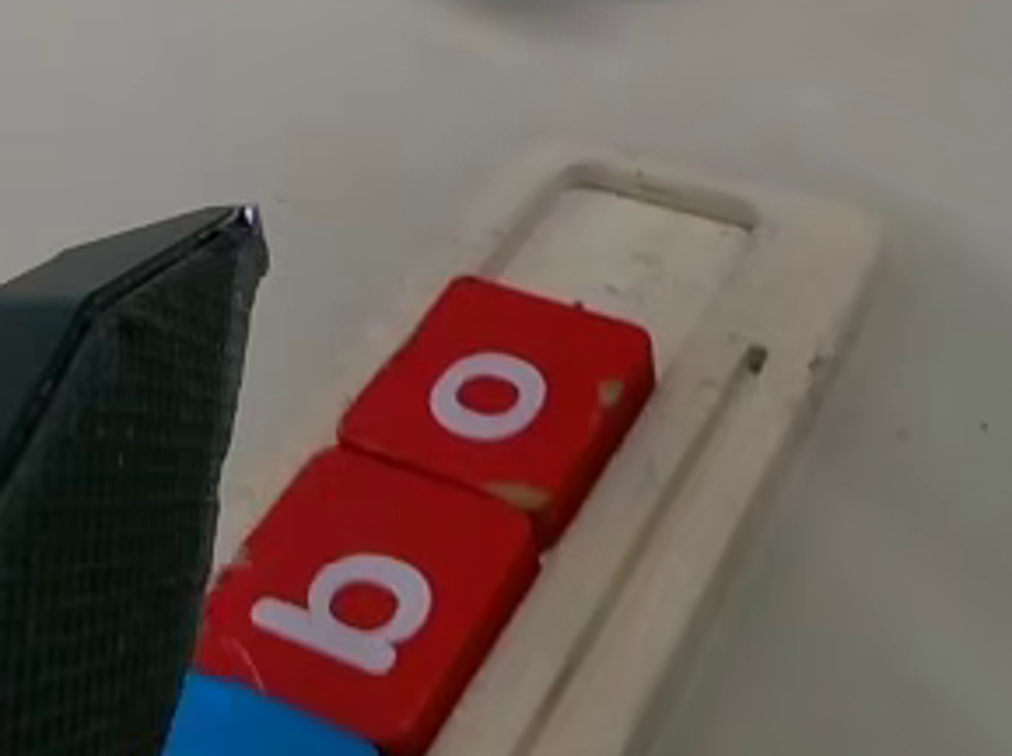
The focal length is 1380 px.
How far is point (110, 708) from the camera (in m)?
0.074
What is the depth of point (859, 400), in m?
0.198
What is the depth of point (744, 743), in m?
0.160
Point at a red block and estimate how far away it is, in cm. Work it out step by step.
Position in the image: (362, 600)
Edge pixels: (307, 708), (430, 476)
Size in pixels = √((430 − 307)² + (708 − 476)²) = 263 px
Physical size ≈ 3.0 cm
Depth = focal length × physical size ÷ size in pixels = 1380 × 3.0 ÷ 263 = 15.7 cm
